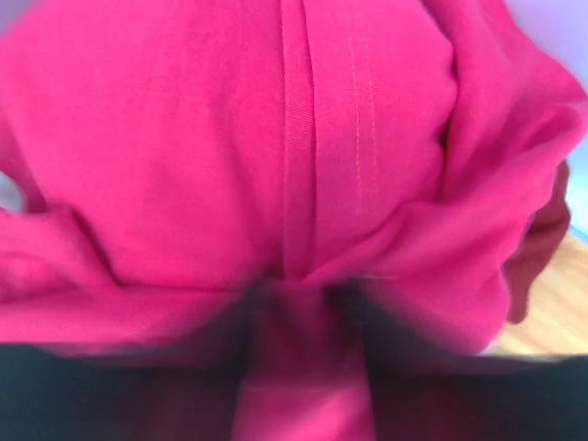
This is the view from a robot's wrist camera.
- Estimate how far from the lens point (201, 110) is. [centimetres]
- The depth is 13.8cm.
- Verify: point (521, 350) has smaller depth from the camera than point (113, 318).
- no
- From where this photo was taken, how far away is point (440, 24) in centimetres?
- 15.9cm, roughly.
